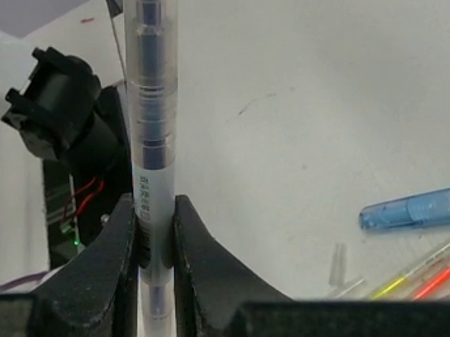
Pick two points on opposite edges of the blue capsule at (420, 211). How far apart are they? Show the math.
Real size: about 2.5 cm
Edge pixels: (418, 194), (422, 228)
Size in the image = sqrt((422 - 418)^2 + (228 - 194)^2) = 34 px
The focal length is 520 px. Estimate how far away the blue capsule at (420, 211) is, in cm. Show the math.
Distance from the camera = focal length * real size / size in the image = 520 * 2.5 / 34 = 38.2 cm
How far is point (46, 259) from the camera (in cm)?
53.1
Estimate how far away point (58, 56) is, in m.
0.457
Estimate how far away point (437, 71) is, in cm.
45.5
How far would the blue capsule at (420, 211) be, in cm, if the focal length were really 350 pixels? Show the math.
Distance from the camera = focal length * real size / size in the image = 350 * 2.5 / 34 = 25.7 cm
